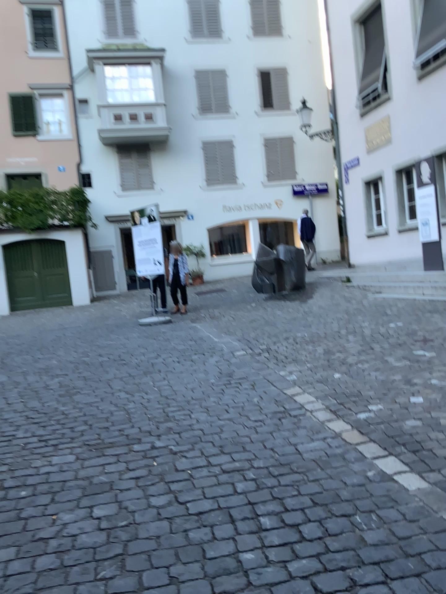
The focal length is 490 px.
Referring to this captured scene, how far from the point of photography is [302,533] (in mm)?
2145

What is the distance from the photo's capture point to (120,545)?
2158 mm

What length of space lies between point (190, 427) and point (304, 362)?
5.76 ft

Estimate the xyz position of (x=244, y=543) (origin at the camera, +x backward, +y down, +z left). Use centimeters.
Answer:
(-212, 109, -9)

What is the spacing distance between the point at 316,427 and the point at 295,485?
0.78m

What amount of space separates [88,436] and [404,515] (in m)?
2.17

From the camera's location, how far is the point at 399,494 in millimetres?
2379

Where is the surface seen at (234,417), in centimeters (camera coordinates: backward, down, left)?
(-362, 93, -9)

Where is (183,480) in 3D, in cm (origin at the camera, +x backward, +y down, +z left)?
(-270, 104, 21)

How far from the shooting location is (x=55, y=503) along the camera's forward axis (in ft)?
8.40

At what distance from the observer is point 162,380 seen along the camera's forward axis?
15.7 feet

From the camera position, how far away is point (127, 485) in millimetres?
2697

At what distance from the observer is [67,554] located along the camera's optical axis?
2129 mm

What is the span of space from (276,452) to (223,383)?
1620 mm

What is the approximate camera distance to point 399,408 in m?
3.43

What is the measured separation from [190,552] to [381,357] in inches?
122

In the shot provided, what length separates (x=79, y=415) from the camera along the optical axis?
3953 mm
